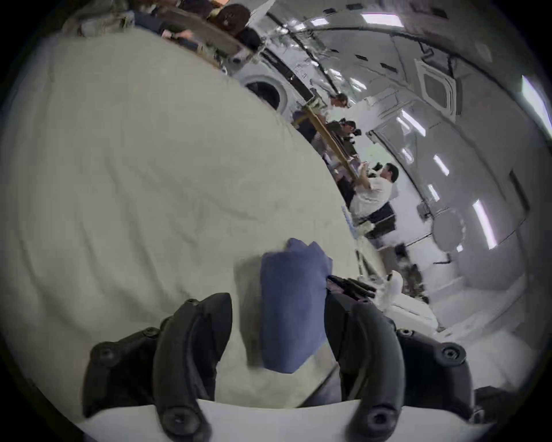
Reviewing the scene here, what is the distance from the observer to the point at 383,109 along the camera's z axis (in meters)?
4.58

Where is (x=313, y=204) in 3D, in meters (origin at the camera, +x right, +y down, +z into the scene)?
(0.111, -0.051, 0.483)

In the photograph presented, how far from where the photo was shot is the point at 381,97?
4292 millimetres

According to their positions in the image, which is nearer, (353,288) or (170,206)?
(170,206)

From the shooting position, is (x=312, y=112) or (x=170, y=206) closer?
(x=170, y=206)

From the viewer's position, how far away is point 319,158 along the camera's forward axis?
110.7cm

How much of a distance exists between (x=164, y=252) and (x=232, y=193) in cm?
12.9

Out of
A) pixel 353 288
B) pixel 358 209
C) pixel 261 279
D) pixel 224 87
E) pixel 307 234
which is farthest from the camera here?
pixel 358 209

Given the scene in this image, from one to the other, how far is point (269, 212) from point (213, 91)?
0.38m

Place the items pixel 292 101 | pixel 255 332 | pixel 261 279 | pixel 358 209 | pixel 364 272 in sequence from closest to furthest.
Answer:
pixel 255 332 → pixel 261 279 → pixel 364 272 → pixel 292 101 → pixel 358 209

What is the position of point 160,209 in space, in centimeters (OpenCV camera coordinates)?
(-11.2, -1.2, 13.3)

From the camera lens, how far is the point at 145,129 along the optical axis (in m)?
0.14

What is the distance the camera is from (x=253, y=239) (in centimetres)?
21.9

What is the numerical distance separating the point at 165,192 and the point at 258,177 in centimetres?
18.5

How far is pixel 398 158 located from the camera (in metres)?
6.02

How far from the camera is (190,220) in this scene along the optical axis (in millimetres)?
156

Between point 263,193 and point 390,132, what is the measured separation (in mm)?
8982

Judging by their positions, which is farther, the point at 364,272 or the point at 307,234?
the point at 364,272

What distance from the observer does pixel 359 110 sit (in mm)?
4961

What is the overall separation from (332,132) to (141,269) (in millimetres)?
1905

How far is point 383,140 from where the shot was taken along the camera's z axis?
626.4cm

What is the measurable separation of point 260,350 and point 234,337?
3.7cm

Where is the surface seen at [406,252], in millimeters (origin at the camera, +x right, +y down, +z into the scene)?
(5585, 1339, 5481)
